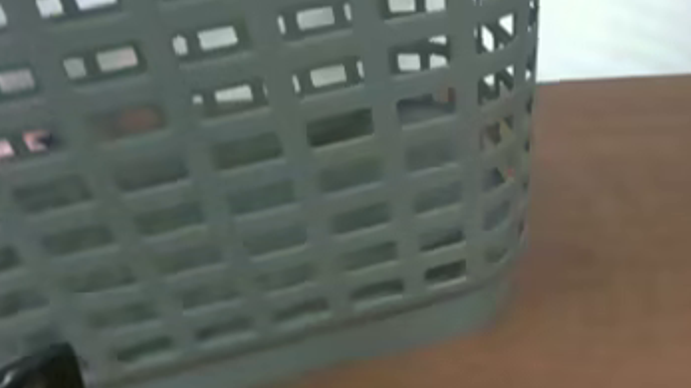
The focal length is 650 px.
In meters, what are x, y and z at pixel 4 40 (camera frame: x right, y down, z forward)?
(-0.108, -0.050, 0.217)

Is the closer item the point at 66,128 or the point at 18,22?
the point at 18,22

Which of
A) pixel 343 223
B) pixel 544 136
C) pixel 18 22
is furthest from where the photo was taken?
pixel 544 136

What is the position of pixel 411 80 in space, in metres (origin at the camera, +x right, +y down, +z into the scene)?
(0.025, -0.043, 0.242)

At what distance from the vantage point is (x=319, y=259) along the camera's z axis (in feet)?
0.970

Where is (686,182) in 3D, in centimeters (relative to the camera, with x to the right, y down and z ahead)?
(23.2, -0.7, 41.6)

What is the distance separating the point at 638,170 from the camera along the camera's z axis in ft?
1.442

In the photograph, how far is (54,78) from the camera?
0.227 metres

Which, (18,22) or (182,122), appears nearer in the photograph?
(18,22)

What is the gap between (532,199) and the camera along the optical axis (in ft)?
1.432

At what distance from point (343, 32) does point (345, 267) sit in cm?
11.7

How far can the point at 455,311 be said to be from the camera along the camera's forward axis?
33.2 cm

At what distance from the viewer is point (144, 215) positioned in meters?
0.281

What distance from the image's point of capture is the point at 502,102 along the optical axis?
0.264 meters

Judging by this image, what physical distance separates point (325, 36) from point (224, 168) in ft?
0.250

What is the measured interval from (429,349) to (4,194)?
0.208 metres

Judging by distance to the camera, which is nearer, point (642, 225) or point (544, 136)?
point (642, 225)

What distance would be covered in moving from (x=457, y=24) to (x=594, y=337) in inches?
7.34

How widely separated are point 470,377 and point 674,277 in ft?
0.426

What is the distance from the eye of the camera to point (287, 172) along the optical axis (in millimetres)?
265

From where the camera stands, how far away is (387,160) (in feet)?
0.846

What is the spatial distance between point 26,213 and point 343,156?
0.121 m

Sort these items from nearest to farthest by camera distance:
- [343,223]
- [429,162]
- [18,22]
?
1. [18,22]
2. [429,162]
3. [343,223]
